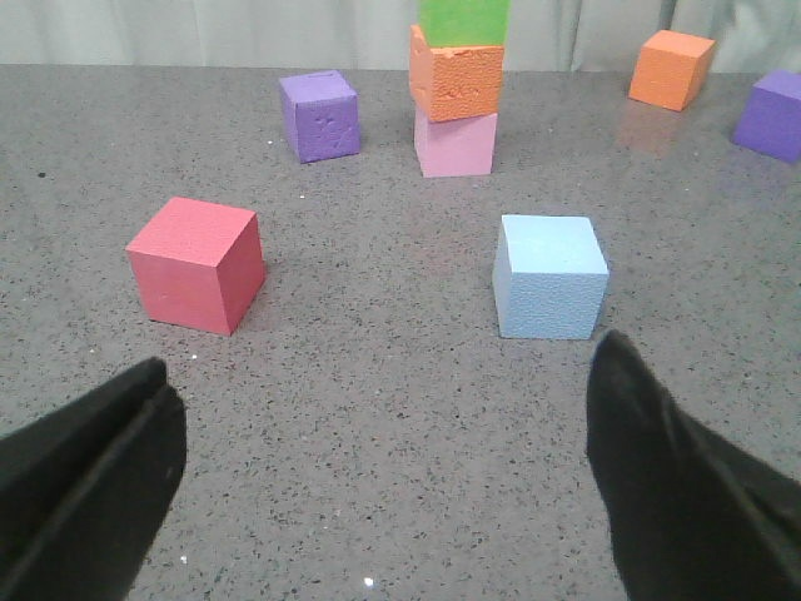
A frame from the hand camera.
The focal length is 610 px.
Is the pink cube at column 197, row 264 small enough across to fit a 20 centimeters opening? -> yes
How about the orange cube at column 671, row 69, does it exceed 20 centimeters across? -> no
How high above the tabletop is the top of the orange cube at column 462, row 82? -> around 11.6 centimeters
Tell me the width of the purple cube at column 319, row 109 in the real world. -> around 6.8 centimeters
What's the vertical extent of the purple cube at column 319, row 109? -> around 6.1 centimeters
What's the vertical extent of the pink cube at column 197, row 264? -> around 6.2 centimeters
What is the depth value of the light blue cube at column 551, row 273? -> around 37.3 centimeters
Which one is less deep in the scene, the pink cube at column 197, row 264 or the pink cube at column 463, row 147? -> the pink cube at column 197, row 264
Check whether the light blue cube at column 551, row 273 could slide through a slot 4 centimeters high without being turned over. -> no
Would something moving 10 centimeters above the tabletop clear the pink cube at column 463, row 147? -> yes
